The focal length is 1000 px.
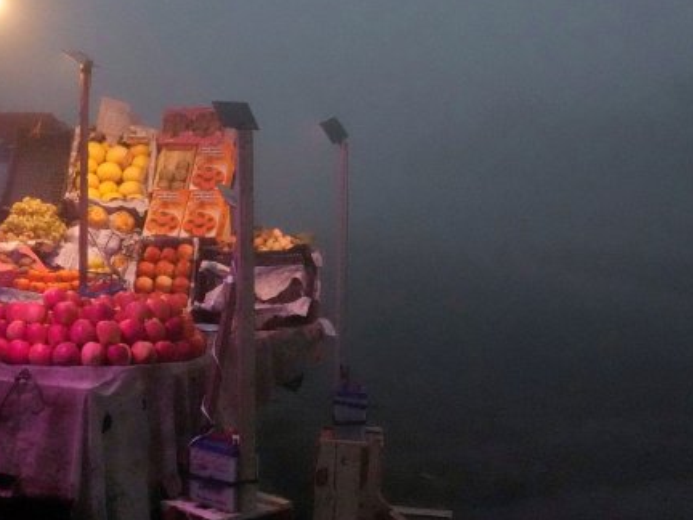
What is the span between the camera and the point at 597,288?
28.6 meters

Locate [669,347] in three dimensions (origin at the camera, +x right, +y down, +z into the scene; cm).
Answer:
(524, 140, 1674)

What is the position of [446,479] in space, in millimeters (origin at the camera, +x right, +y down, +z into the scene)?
(809, 1777, 8404)

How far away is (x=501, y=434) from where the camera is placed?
401 inches

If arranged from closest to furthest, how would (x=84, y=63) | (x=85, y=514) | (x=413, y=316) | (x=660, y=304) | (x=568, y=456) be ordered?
(x=85, y=514) < (x=84, y=63) < (x=568, y=456) < (x=413, y=316) < (x=660, y=304)

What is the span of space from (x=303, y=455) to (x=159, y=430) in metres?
3.80

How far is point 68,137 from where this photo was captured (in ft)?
29.4

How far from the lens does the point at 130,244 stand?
7585 mm

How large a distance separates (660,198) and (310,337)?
76851mm

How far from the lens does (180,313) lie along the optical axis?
572cm

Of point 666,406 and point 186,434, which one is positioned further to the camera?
point 666,406

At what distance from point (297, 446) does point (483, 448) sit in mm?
1746

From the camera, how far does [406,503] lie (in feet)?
25.2

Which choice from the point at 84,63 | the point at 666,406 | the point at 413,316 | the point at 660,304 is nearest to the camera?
the point at 84,63

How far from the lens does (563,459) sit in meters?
9.23

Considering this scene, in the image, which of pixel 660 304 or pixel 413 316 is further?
pixel 660 304

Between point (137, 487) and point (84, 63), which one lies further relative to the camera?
point (84, 63)

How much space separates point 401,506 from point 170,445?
265 cm

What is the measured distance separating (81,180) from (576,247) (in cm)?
4992

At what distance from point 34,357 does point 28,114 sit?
1594cm

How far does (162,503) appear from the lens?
5.07m

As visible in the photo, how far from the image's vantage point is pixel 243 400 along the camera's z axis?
16.2ft

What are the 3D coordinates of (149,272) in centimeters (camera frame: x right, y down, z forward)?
(-143, 9, 719)
